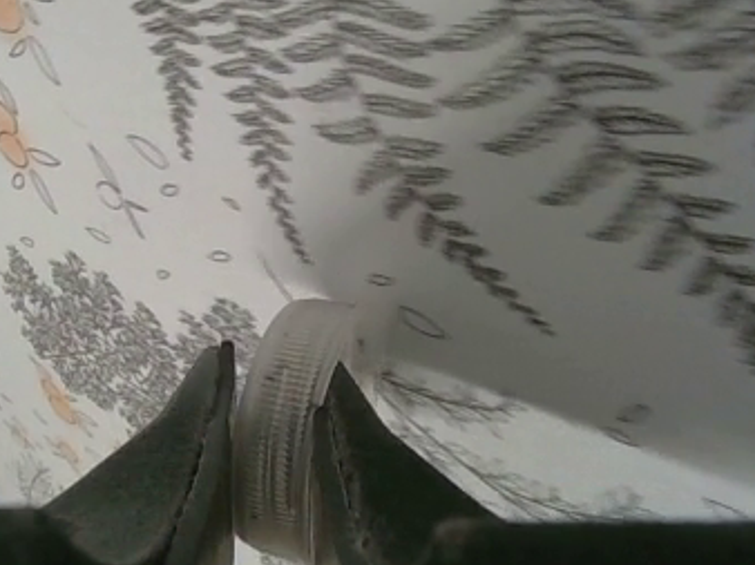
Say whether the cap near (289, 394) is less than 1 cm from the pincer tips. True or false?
false
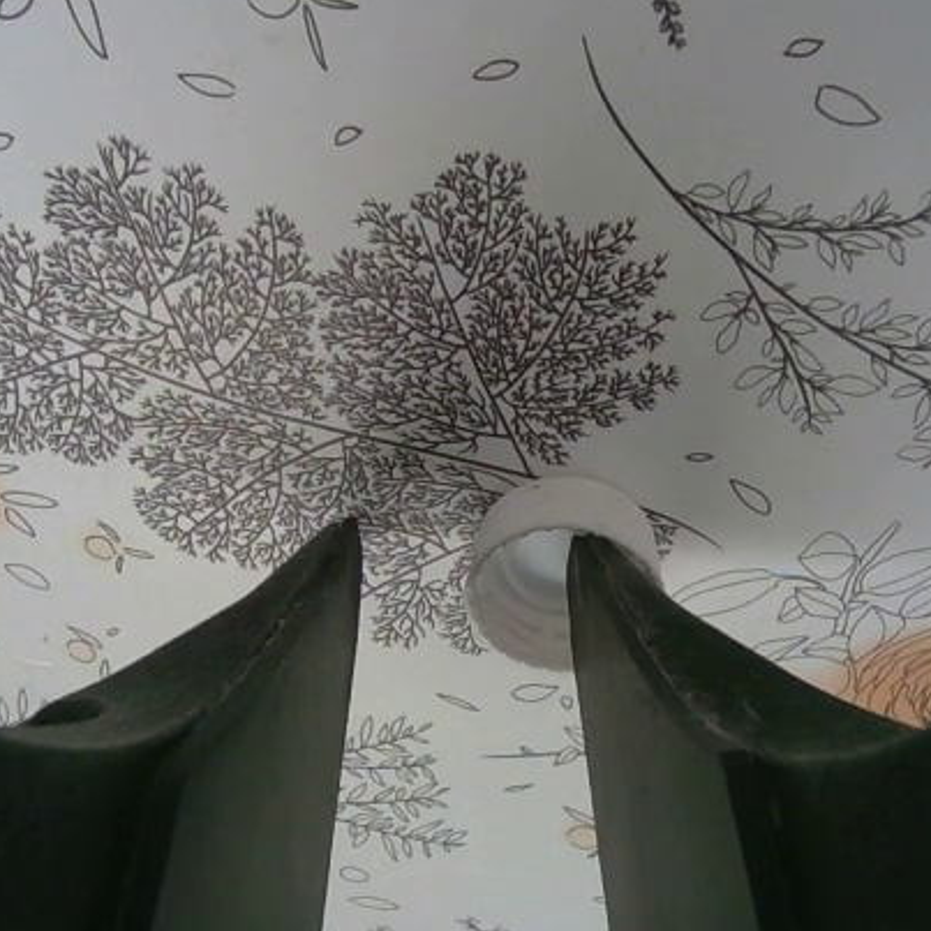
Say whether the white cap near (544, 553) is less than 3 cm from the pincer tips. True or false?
true
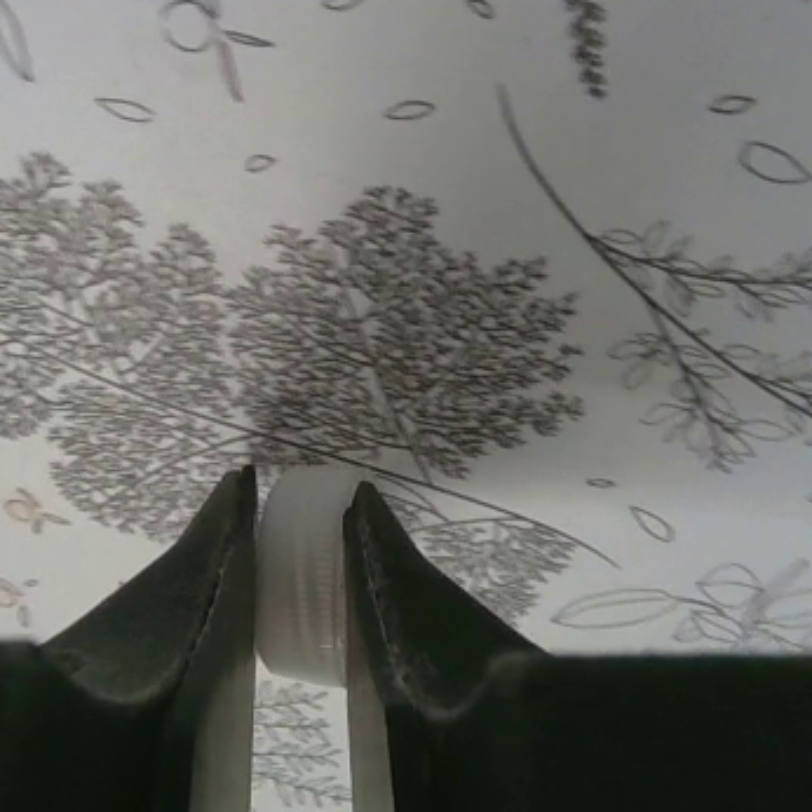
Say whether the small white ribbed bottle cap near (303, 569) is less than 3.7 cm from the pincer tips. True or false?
true
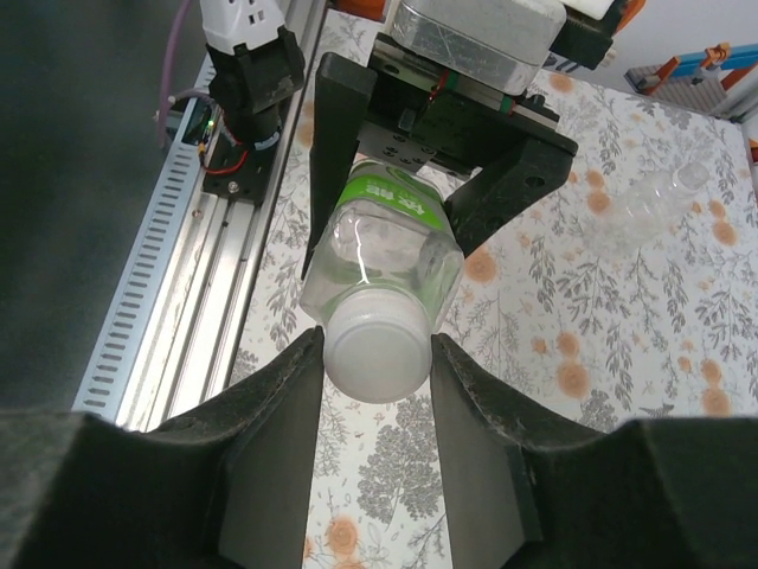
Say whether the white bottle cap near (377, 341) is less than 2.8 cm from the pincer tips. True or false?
true
